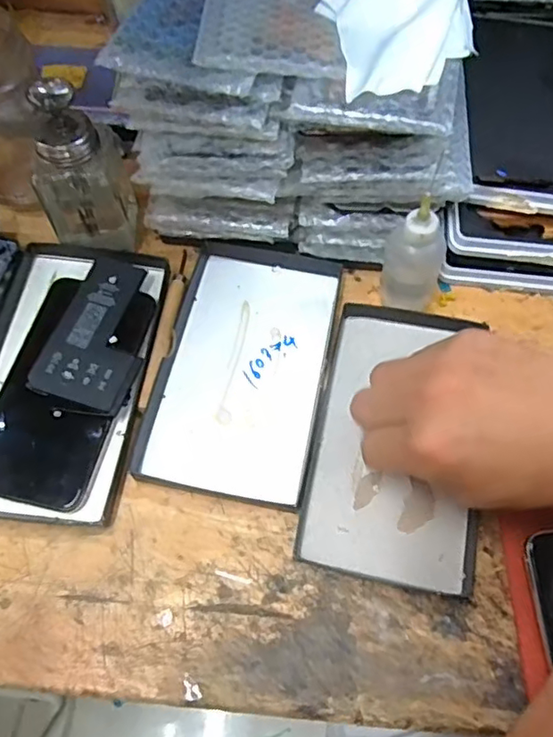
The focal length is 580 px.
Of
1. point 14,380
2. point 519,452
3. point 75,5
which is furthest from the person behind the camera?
point 75,5

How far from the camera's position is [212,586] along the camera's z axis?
325 millimetres

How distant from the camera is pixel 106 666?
1.000 ft

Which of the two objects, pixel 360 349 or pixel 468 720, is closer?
pixel 468 720

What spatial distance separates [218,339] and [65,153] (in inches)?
5.91

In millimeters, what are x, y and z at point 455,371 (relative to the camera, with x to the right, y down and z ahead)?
(87, 2, 281)

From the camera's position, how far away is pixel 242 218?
0.395 meters

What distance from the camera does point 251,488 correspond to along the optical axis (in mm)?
341

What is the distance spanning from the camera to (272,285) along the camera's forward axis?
415mm

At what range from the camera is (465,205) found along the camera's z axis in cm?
39.4

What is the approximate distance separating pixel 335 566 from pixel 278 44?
0.955 feet

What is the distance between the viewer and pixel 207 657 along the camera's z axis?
0.308 metres

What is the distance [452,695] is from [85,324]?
12.01 inches

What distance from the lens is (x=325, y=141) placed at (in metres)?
0.356

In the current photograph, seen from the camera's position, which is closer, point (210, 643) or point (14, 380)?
point (210, 643)

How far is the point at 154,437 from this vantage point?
0.359 m

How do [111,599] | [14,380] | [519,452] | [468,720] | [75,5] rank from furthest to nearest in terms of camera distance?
[75,5] > [14,380] > [111,599] > [468,720] > [519,452]

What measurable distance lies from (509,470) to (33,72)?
0.372 m

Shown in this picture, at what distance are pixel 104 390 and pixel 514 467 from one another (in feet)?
0.786

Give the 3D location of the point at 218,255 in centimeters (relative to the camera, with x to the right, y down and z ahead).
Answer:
(-4.2, -8.2, 42.0)

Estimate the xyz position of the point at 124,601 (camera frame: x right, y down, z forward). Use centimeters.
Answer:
(-8.4, 13.0, 32.1)

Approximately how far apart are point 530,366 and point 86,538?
10.21 inches

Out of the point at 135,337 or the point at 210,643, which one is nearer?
the point at 210,643
